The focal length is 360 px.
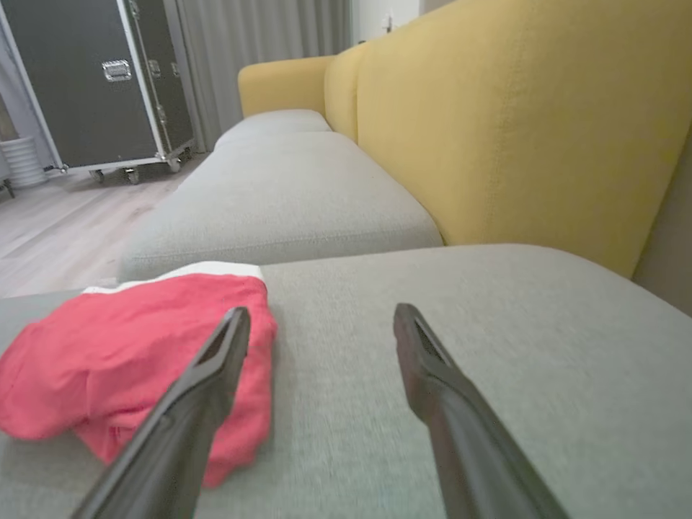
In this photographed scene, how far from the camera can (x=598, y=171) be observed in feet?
1.71

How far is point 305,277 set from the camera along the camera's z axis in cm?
35.8

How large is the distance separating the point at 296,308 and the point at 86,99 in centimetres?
255.0

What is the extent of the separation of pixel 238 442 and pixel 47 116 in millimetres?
2787

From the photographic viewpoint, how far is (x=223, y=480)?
168 mm

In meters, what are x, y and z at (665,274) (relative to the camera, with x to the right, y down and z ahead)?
(0.504, 0.024, 0.588)

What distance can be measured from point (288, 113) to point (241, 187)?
167.9 centimetres

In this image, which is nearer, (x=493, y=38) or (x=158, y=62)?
(x=493, y=38)

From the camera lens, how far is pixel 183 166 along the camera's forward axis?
273.3 centimetres

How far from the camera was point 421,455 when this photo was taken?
7.27 inches

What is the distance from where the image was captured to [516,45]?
0.47m

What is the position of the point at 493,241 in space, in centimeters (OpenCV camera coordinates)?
(22.5, -2.7, 57.0)

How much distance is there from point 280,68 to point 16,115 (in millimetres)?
2142

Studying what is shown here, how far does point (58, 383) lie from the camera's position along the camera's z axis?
0.17 meters

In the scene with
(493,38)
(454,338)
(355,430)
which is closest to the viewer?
(355,430)

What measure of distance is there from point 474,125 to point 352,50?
131.2 cm

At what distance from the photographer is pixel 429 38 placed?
705mm

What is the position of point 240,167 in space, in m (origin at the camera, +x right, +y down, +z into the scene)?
(-0.260, -0.225, 0.877)

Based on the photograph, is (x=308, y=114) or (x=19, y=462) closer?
(x=19, y=462)

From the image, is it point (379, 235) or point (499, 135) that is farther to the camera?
point (379, 235)

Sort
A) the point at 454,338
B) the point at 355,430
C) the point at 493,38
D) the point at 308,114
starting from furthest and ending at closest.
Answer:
the point at 308,114
the point at 493,38
the point at 454,338
the point at 355,430

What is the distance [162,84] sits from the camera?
7.874ft

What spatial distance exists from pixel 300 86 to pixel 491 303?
8.189 feet
